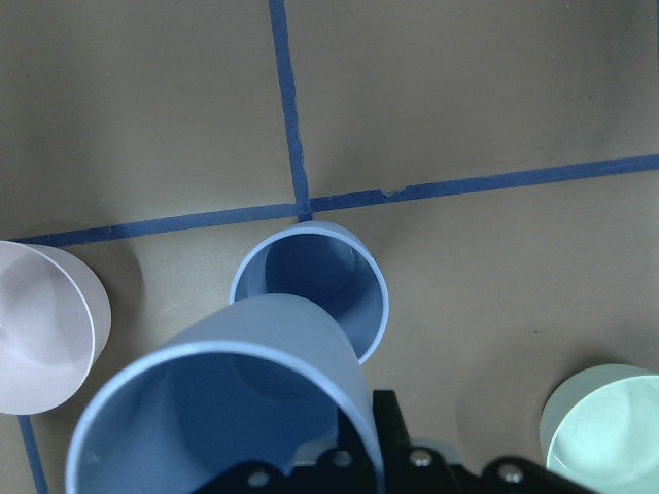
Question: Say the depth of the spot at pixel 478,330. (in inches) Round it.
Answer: 13

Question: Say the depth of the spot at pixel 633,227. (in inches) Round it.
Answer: 13

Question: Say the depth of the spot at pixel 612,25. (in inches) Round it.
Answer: 12

